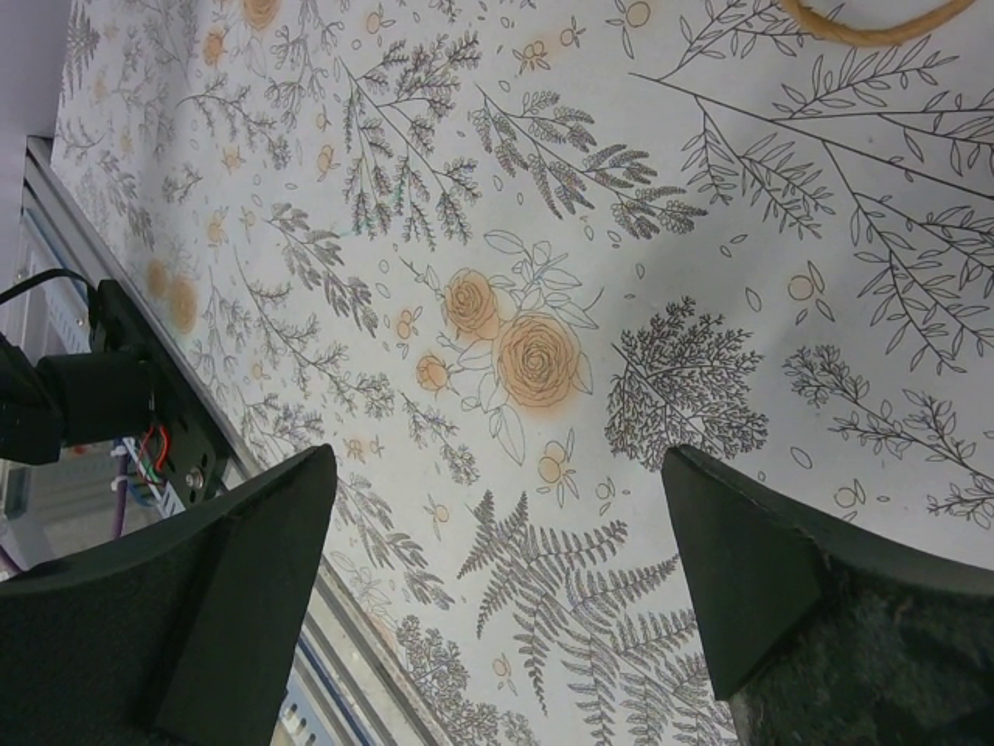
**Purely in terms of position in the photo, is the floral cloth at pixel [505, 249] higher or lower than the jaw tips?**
higher

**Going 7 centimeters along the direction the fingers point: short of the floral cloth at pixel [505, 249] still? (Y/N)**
Y

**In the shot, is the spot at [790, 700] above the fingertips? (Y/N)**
N

